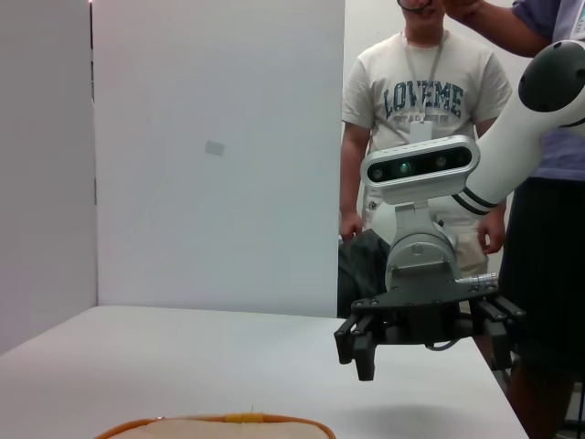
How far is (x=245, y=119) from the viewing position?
33.66 inches

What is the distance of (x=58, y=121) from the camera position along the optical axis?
77.6 centimetres

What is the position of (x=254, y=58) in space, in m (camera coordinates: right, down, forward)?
(-0.047, -0.247, 0.840)

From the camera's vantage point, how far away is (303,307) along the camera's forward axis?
88.8 cm

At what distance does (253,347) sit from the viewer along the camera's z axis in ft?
2.422

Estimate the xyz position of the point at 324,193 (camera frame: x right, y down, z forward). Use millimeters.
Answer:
(60, -44, 862)

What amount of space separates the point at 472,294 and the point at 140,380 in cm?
39.4

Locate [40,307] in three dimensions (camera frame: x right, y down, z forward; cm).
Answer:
(-33.3, 11.6, 76.3)

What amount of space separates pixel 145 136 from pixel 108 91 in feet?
0.285

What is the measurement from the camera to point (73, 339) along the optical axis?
75.7 centimetres

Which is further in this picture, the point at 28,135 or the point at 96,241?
the point at 96,241

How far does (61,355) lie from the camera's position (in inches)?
27.62

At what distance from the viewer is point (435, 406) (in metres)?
0.580

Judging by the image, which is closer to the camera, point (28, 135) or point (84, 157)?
point (28, 135)

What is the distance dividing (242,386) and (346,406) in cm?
12.0

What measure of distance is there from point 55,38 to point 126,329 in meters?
0.412

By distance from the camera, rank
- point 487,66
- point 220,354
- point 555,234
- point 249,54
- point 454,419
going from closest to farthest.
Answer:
point 454,419 → point 220,354 → point 249,54 → point 555,234 → point 487,66

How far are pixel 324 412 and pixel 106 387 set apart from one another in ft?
0.796

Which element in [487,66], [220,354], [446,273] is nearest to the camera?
[446,273]

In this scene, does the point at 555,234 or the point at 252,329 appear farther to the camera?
the point at 555,234

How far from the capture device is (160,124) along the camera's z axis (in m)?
0.864

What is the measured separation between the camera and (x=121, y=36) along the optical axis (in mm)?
846

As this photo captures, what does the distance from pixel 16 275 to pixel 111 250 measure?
20.1 centimetres
